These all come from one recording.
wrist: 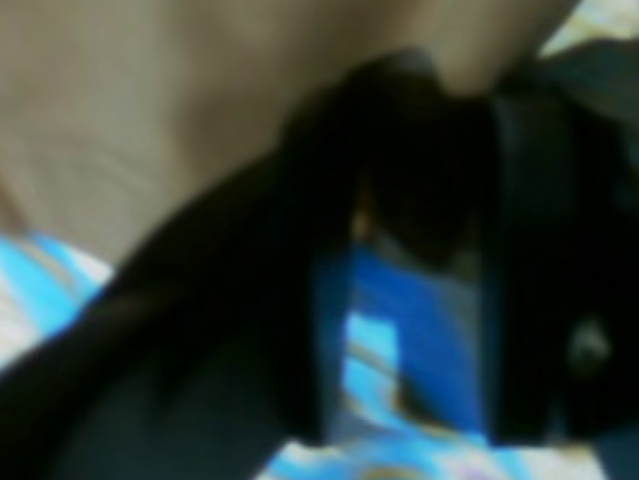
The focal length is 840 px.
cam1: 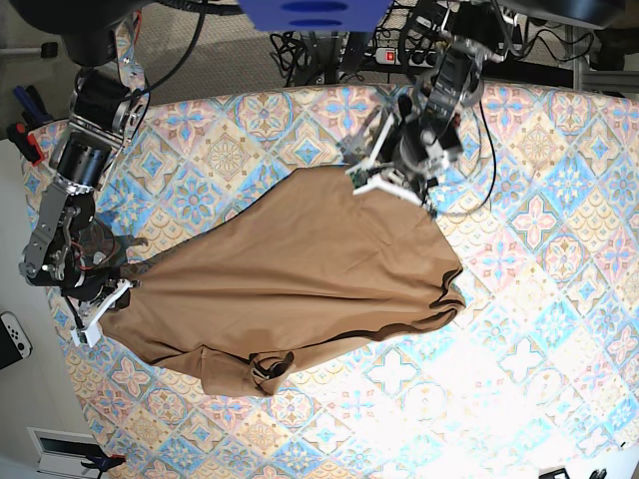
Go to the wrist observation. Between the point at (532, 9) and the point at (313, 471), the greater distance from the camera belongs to the point at (313, 471).
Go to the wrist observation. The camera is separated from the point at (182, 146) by 5.4 inches.
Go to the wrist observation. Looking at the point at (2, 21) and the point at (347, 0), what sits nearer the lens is the point at (347, 0).
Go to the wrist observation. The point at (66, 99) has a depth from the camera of 5.6 inches.
